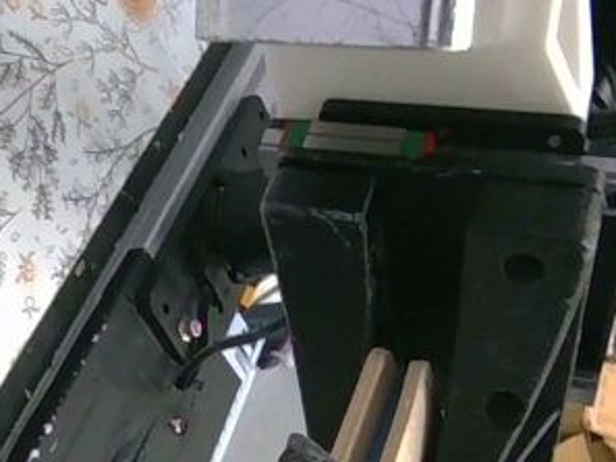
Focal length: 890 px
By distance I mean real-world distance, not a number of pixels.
* **direct distance the spot at pixel (592,429)–the spot at pixel (281,222):** 3225 millimeters
* **the spot at pixel (420,255)-the spot at pixel (181,71) closer to camera:** the spot at pixel (420,255)
* **the spot at pixel (581,270) z distance from camera:** 164 millimeters
* **depth at the spot at pixel (513,117):** 177 millimeters
* **the spot at pixel (467,307) observed depth:** 175 millimeters
